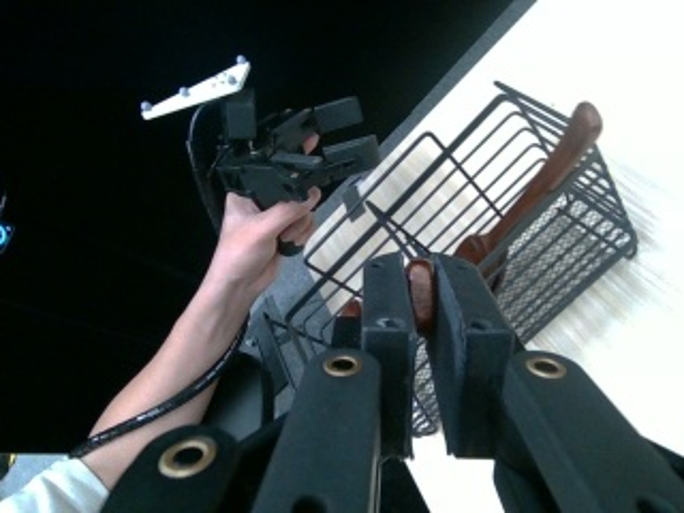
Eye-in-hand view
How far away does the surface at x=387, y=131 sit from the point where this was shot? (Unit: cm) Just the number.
128

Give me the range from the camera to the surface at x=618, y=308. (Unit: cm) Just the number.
30

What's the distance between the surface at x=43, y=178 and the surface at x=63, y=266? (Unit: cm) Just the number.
21

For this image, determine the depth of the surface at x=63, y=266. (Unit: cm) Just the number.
114

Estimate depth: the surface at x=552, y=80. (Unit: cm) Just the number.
41

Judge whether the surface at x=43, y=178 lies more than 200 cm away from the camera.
Nope

